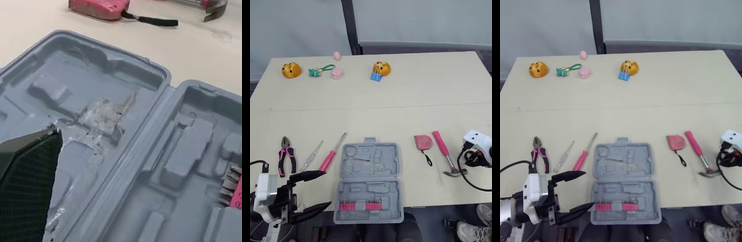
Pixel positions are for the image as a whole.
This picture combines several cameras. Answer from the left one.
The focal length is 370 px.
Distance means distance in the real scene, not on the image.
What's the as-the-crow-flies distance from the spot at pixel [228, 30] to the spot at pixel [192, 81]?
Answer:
6.3 inches.
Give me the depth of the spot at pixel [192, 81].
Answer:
12.5 inches.
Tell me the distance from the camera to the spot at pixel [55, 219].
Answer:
9.0 inches.
